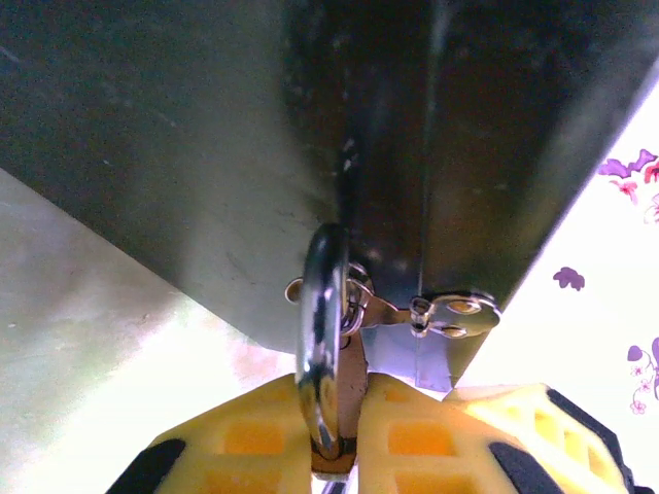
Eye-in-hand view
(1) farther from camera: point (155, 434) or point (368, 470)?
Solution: point (155, 434)
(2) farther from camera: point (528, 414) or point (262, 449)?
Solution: point (528, 414)
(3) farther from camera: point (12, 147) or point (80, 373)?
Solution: point (80, 373)
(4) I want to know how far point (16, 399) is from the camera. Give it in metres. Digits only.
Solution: 0.077
